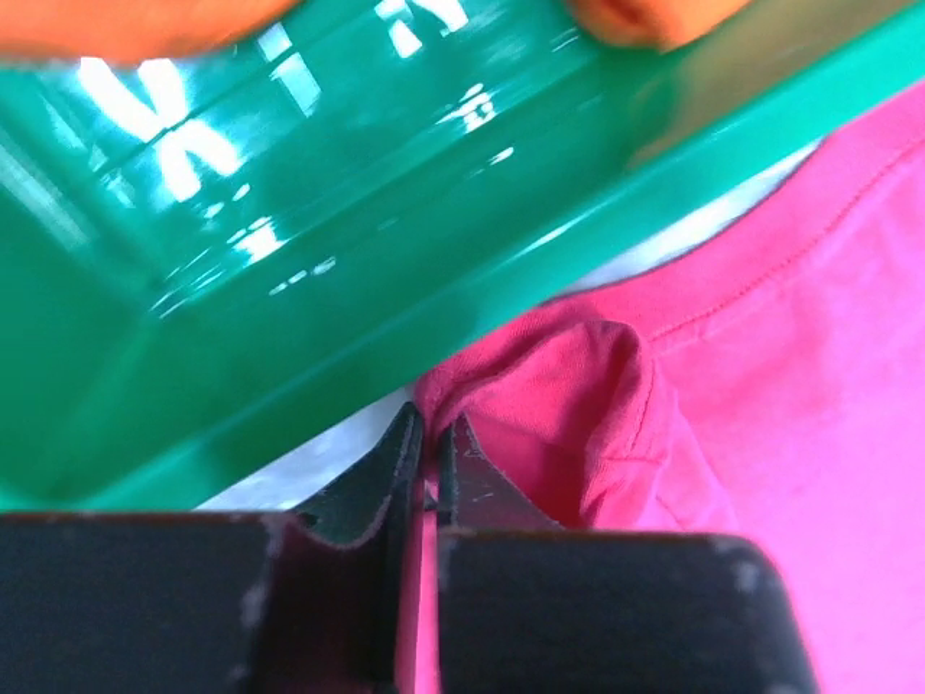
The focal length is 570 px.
Q1. Is the cloth at x=733, y=389 sitting left or right of the fingertips?
[A] right [B] left
A1. [A] right

Q2. Is the green plastic bin at x=257, y=230 sitting left or right of the fingertips?
[A] left [B] right
A2. [A] left

Q3. Tell me the along-axis distance from the gripper's tips to the cloth at x=733, y=389.
[A] 1.9 inches [B] 1.1 inches [C] 3.4 inches
A3. [B] 1.1 inches

